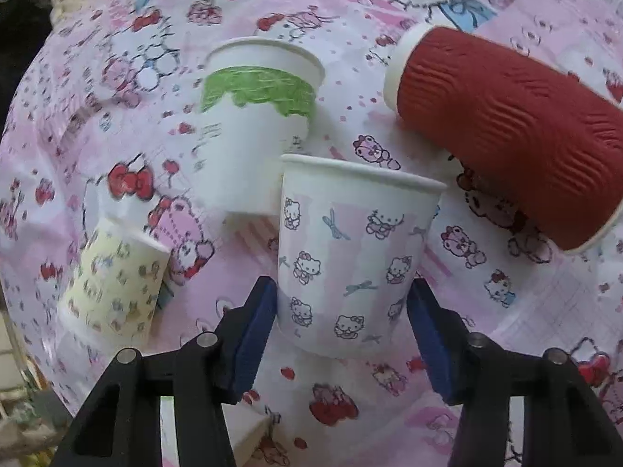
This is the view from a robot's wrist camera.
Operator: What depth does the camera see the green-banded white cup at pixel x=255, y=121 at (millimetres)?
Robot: 118 mm
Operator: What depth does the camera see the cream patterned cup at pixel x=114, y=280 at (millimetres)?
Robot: 117 mm
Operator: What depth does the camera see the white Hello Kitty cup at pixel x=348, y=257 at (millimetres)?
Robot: 94 mm
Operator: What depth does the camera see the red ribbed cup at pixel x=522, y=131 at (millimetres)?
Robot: 101 mm
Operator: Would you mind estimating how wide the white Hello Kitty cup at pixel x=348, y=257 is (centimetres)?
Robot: 5.2 cm
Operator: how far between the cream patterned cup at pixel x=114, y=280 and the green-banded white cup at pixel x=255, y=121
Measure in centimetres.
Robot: 11.4 cm
